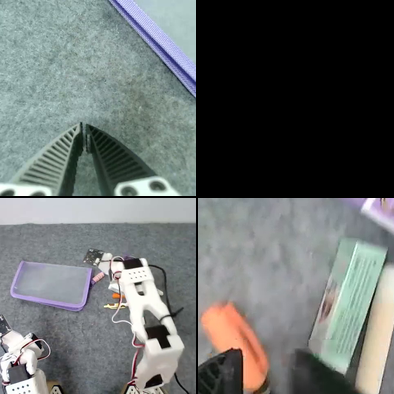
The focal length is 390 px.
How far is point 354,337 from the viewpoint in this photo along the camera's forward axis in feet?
0.63

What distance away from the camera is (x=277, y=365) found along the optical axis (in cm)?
18.5

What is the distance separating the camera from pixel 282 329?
18.2cm

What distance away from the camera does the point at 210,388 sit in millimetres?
114

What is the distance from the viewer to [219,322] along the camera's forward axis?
0.17 meters

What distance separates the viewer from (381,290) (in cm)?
19.2

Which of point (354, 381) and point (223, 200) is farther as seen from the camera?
point (354, 381)

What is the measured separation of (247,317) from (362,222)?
0.07m

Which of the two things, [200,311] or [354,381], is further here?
[354,381]

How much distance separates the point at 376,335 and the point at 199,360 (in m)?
0.09

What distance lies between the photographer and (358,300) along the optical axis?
189mm

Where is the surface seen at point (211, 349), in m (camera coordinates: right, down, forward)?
(-0.038, 0.024, 0.174)

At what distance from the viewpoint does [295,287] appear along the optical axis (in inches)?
7.09

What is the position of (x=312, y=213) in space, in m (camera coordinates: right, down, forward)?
(0.007, -0.037, 0.176)

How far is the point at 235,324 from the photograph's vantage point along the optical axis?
168 mm

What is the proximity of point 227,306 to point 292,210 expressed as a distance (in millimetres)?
51

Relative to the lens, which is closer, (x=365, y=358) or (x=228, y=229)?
(x=228, y=229)

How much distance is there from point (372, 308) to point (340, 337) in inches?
0.88

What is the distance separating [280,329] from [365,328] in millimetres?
46

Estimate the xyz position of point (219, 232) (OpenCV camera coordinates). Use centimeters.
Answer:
(-3.3, -2.7, 16.5)

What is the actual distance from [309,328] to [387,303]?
4.1 cm
